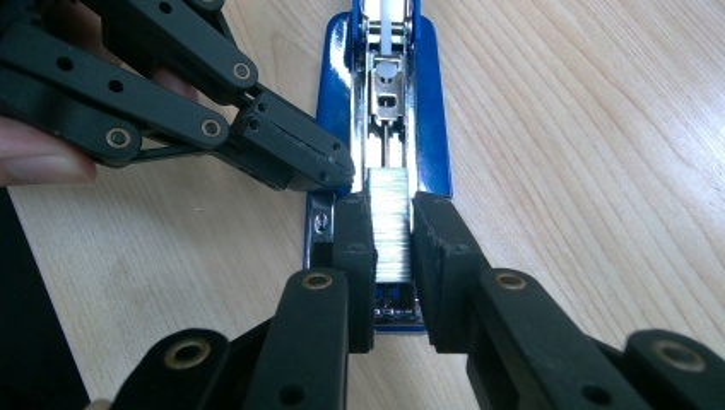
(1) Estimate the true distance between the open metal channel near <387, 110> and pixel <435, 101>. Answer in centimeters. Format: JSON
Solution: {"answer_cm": 3.4}
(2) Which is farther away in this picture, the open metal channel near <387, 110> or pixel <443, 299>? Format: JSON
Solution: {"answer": "open metal channel near <387, 110>"}
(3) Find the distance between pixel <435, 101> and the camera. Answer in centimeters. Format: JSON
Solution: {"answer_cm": 15.2}
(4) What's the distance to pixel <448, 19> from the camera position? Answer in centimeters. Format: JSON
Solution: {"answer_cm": 17.6}
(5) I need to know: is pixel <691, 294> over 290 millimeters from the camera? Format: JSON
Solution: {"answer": false}
